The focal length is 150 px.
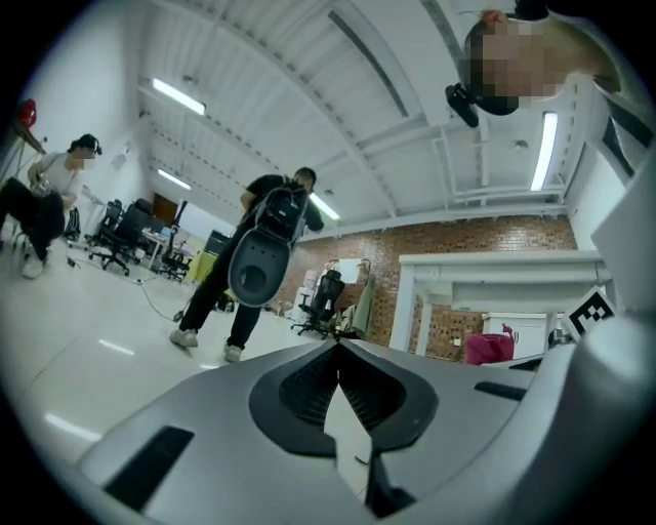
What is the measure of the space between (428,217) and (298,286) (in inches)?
144.75

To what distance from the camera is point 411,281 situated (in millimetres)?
491

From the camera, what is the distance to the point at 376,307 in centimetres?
276.6

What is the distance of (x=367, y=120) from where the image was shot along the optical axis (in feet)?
5.44

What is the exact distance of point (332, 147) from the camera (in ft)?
7.28

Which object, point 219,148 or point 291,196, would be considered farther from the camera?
point 219,148

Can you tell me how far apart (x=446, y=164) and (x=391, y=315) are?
102.98 inches

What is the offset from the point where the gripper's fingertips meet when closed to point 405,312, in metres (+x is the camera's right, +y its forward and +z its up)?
(0.222, 0.355, -0.102)

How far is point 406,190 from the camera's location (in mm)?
2663

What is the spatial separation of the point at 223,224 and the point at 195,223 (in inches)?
47.50

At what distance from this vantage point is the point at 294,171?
2937 millimetres

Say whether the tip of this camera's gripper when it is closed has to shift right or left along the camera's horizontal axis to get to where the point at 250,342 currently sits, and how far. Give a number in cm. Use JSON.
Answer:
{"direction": "left", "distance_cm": 82.9}

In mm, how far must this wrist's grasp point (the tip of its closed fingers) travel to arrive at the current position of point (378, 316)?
2824

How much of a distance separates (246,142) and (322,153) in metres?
1.54

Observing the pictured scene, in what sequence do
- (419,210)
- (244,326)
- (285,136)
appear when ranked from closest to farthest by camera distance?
1. (244,326)
2. (285,136)
3. (419,210)

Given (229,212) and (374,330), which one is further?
(229,212)

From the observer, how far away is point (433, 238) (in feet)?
8.38

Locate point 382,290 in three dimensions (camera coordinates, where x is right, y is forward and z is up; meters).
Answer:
(0.910, 2.809, -0.499)

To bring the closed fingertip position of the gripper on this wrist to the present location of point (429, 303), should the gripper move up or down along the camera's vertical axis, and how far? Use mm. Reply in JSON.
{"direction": "down", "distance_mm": 185}

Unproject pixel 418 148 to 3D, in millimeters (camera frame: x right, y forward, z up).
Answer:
(1243, 1811, 1704)

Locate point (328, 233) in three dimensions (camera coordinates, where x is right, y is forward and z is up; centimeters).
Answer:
(-15.8, 446.2, 89.3)

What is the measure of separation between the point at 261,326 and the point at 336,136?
2985 millimetres

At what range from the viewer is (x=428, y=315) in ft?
2.73

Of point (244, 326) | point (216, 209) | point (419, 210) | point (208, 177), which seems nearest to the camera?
point (244, 326)

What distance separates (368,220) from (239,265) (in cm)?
338.4

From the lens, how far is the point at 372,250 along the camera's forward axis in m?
3.30

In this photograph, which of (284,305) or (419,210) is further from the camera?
(284,305)
